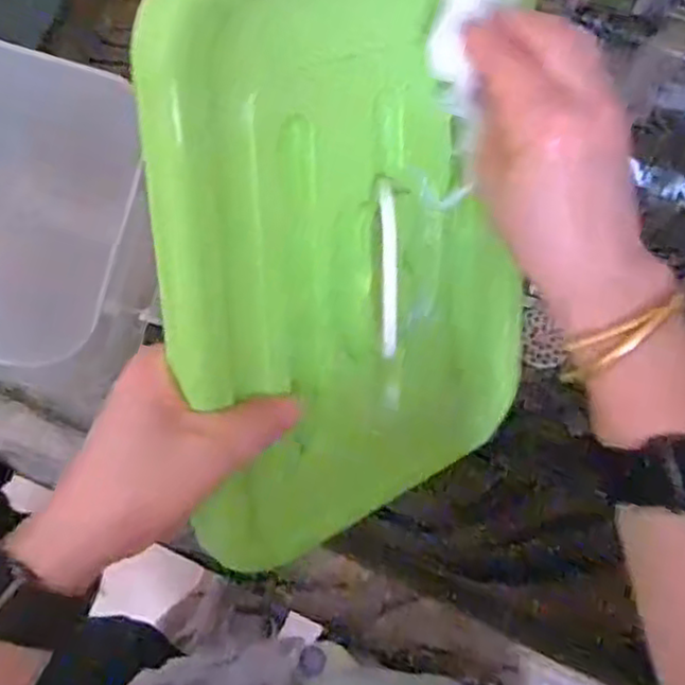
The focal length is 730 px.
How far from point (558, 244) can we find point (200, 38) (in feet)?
0.55

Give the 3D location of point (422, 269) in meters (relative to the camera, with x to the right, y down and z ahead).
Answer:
(0.043, -0.043, 0.392)

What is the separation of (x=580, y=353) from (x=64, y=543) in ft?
0.74

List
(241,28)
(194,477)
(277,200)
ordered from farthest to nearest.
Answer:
(194,477) > (277,200) > (241,28)

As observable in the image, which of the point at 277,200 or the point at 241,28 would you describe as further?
the point at 277,200

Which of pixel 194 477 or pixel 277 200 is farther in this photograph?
pixel 194 477

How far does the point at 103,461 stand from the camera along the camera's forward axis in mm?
320

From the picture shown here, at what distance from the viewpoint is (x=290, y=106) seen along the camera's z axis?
28.4 centimetres

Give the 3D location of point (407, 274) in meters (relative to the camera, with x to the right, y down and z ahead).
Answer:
(0.035, -0.040, 0.389)

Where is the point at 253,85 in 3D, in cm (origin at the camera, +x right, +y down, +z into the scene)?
(-3.4, -10.1, 26.9)

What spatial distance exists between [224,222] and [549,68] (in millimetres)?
147

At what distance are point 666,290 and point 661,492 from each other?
0.267 ft

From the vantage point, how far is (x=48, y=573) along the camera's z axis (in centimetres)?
30.9

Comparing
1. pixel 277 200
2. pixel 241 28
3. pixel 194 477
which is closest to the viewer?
pixel 241 28

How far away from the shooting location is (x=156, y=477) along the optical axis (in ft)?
1.06

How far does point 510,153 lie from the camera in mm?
296

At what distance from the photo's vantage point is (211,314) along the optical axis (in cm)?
30.9

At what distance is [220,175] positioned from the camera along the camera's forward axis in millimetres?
277

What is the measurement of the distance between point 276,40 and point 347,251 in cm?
10.9

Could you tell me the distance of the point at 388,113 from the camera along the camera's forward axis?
12.80 inches

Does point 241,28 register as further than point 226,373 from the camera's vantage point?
No

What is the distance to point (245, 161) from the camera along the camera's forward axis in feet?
0.92
